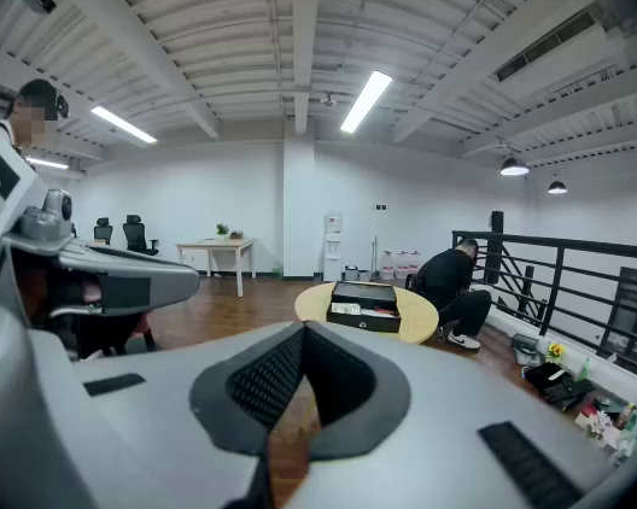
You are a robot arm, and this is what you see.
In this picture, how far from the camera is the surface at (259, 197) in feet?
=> 10.1
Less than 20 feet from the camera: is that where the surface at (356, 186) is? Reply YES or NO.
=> YES
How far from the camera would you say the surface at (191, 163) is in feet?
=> 9.1
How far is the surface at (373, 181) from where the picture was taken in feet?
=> 10.6
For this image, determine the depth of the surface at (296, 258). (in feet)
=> 10.5
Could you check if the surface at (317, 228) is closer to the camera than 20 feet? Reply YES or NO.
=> YES
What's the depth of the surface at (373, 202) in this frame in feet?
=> 10.8
